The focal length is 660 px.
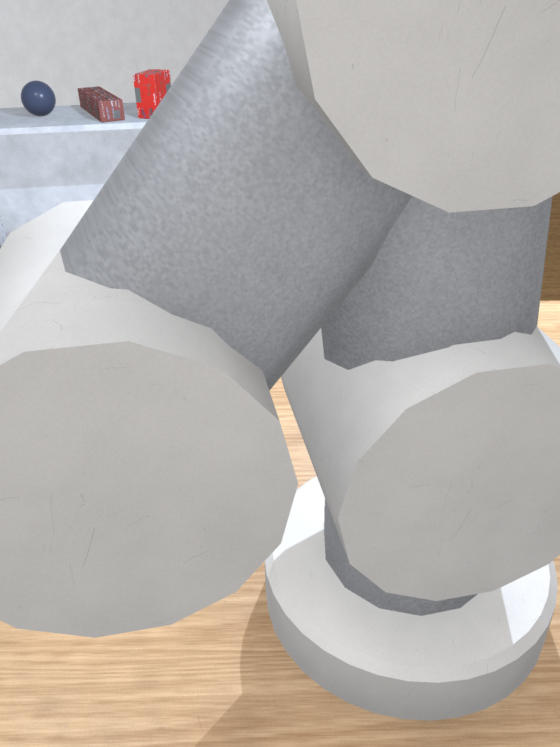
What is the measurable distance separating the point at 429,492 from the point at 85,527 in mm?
112

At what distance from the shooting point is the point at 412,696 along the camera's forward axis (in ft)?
0.89

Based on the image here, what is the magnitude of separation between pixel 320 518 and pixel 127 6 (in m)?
3.52

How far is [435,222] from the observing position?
7.58 inches

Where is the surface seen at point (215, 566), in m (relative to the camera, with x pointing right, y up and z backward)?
(-0.020, -0.059, -0.202)

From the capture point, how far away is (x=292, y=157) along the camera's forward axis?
16.8 centimetres

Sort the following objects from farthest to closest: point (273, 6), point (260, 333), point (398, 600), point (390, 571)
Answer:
point (398, 600) → point (390, 571) → point (260, 333) → point (273, 6)

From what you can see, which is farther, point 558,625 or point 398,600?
point 558,625

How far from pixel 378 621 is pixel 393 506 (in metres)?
0.09

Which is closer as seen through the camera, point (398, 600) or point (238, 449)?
point (238, 449)

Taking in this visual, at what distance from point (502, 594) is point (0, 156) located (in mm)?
1513

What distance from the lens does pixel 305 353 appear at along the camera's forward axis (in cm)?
26.8

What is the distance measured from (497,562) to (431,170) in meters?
0.16

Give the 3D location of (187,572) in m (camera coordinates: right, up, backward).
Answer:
(-0.028, -0.061, -0.201)

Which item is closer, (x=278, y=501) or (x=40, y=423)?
(x=40, y=423)

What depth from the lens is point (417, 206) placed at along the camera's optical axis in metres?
0.19

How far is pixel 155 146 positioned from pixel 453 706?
247 mm

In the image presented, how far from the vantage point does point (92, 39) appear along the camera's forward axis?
312.4 cm

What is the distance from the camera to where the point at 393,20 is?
144mm

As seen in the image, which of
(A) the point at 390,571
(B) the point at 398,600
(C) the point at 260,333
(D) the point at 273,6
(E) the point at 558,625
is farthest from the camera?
(E) the point at 558,625

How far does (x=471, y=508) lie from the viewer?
231 millimetres

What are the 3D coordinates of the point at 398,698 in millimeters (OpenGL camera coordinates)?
(49, -135, -273)

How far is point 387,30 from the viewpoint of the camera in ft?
0.47
